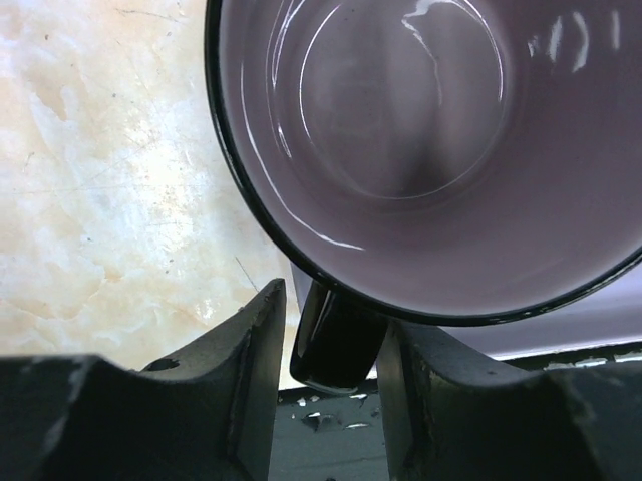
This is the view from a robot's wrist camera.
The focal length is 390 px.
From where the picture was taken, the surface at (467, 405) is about 1.9 in away.
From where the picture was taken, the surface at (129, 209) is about 6.2 in away.
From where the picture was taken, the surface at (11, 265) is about 6.5 in away.
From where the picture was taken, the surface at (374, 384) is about 7.2 in away.
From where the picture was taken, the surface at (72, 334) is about 6.9 in away.
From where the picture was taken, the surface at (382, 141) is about 5.8 in away.
